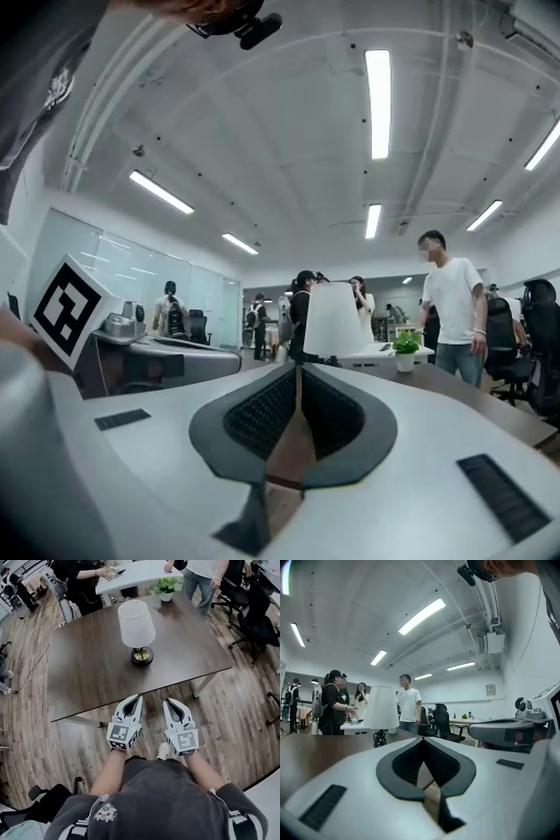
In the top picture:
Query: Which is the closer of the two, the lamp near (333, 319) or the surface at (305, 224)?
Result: the lamp near (333, 319)
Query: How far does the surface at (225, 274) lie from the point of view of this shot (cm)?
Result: 494.0 cm
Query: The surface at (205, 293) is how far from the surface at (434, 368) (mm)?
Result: 4488 mm
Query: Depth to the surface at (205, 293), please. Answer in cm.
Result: 417.1 cm
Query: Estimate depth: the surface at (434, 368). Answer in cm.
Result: 56.7 cm
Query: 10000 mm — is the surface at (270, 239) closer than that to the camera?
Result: yep
